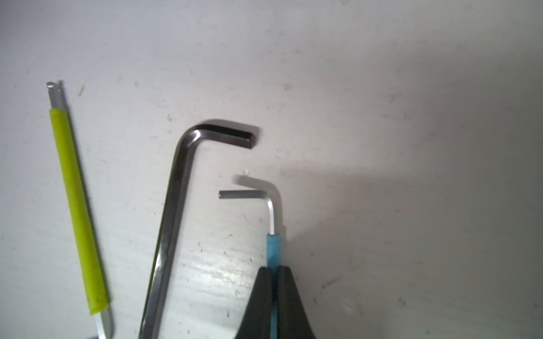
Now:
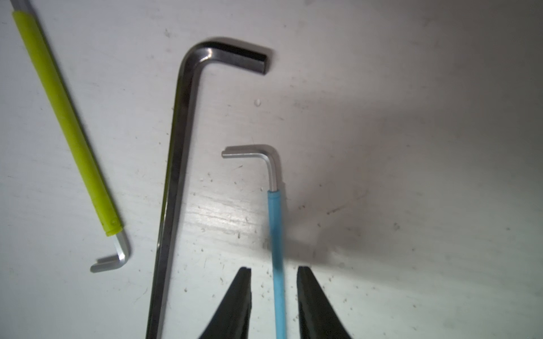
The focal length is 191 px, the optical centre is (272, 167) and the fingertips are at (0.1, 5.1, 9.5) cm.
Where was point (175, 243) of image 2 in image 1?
[160, 322]
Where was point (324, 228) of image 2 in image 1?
[320, 305]
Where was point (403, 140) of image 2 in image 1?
[392, 205]
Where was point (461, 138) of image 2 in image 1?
[451, 200]
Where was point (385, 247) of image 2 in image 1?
[391, 328]
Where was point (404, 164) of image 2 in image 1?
[397, 229]
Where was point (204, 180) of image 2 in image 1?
[194, 249]
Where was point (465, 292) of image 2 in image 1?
out of view
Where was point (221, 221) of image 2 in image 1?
[210, 296]
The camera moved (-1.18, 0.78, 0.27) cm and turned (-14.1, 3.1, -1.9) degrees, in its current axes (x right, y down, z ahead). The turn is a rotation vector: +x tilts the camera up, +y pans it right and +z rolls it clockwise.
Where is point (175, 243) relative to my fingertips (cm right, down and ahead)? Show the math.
Match in image 1: (160, 322)
Lens distortion: small
Without the rotation = (160, 322) rotated by (14.1, -3.1, 1.9) degrees = (159, 256)
Disparity in x = 159 − 175 = -16 px
Pixels from centre = 159 − 272 = -113 px
Depth = (focal length × move right − pixels from centre × move ahead) ÷ disparity = (191 × (-1.18) − (-113) × 0.27) ÷ (-16) = (-225.38 − (-30.51)) ÷ (-16) = -194.87 ÷ (-16) = 12.2 cm
Right of the camera ≈ -6.3 cm
Down from the camera ≈ 4.5 cm
From the fingertips = (right, down, depth) − fingertips = (-6.3, 4.5, 12.2) − (0.1, 5.1, 9.5) = (-6.4, -0.6, 2.7) cm
Between the fingers? no
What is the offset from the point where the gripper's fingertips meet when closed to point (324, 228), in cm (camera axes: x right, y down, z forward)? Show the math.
Match in image 1: (320, 305)
Lens distortion: small
Without the rotation = (320, 305) rotated by (14.1, -3.1, 1.9) degrees = (301, 243)
Disparity in x = 301 − 324 = -23 px
Pixels from centre = 301 − 272 = 29 px
Depth = (focal length × move right − pixels from centre × move ahead) ÷ disparity = (191 × (-1.18) − 29 × 0.27) ÷ (-23) = (-225.38 − 7.83) ÷ (-23) = -233.21 ÷ (-23) = 10.1 cm
Right of the camera ≈ 2.8 cm
Down from the camera ≈ 3.0 cm
From the fingertips = (right, down, depth) − fingertips = (2.8, 3.0, 10.1) − (0.1, 5.1, 9.5) = (2.7, -2.1, 0.6) cm
Between the fingers? maybe
